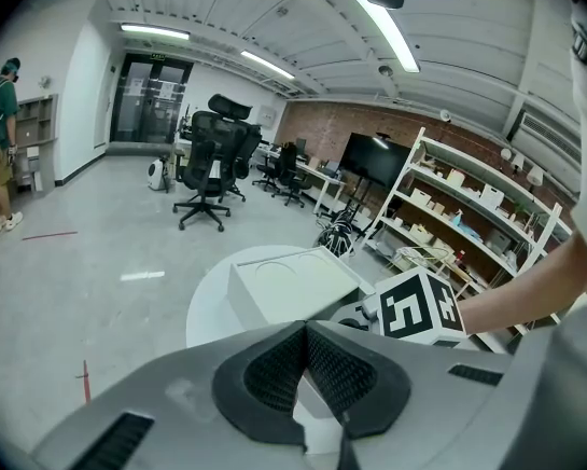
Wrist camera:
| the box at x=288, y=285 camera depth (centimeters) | 26.2 |
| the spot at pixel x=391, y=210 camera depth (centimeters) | 229.3 |
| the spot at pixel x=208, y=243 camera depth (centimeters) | 134.0 |
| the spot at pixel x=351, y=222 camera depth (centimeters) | 299.2 |
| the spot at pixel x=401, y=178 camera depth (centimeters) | 185.0 |
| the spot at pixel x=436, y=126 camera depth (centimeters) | 179.9 |
